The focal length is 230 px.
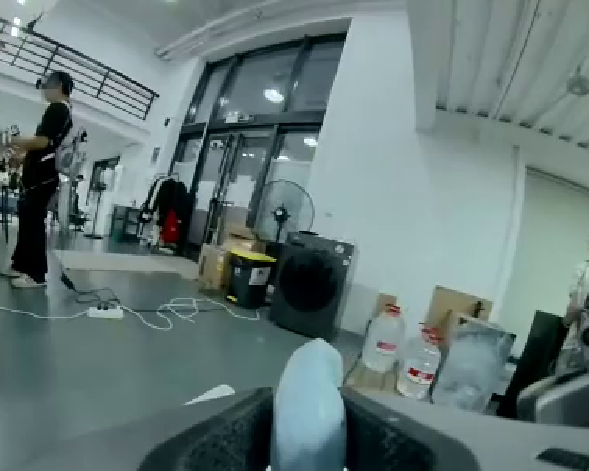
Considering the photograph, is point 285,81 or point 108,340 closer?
point 108,340

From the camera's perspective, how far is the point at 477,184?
7.183 ft

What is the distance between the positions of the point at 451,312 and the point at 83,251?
4807 millimetres

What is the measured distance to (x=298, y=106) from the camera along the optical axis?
12.724 ft

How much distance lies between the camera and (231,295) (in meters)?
2.425

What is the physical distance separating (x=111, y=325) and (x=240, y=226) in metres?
2.171

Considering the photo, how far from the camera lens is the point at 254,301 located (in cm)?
241.7

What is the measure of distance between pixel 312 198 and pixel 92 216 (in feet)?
17.589

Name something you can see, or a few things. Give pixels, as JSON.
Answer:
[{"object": "soap", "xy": [309, 420]}]

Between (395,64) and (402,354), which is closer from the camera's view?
(402,354)

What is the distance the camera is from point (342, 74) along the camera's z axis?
3131 millimetres

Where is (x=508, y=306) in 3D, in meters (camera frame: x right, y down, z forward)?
(2.263, 0.665, 1.873)

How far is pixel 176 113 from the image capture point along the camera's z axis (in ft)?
16.516

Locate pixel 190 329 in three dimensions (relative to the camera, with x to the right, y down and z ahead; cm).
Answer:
(-76.2, 66.6, 154.4)

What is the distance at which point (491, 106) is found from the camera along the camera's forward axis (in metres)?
1.960

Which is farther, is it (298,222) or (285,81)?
(285,81)

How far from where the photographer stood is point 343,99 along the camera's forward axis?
3051 millimetres

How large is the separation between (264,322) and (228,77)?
5268 mm
